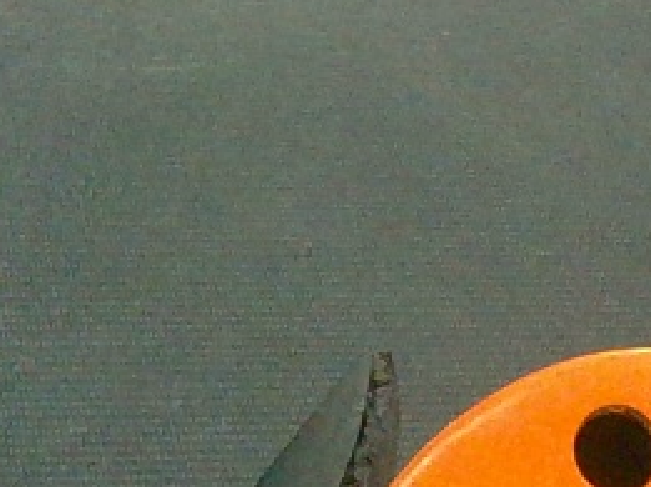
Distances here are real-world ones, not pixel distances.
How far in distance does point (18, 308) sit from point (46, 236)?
0.079 feet

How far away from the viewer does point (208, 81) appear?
342 mm

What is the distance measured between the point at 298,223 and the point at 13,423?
0.092 meters

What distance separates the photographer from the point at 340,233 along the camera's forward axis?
0.991 feet

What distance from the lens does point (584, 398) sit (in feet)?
0.221

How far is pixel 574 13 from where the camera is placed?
36.7 centimetres

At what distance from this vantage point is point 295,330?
11.14 inches

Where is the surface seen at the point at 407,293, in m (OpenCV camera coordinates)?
(0.024, 0.014, 0.289)

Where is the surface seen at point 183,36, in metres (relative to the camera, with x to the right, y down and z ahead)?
(-0.048, -0.072, 0.357)

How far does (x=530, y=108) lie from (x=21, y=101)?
0.165 m

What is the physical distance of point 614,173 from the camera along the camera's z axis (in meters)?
0.317

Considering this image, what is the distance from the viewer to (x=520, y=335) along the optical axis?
0.280 m

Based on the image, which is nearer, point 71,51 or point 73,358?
point 73,358

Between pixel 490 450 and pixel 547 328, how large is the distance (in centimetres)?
21.9

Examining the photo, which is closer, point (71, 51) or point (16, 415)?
point (16, 415)

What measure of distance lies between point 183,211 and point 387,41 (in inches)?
3.94

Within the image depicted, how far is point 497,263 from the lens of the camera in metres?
0.295

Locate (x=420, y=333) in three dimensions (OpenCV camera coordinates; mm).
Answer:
(27, 25, 281)

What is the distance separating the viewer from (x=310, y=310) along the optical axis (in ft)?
0.941
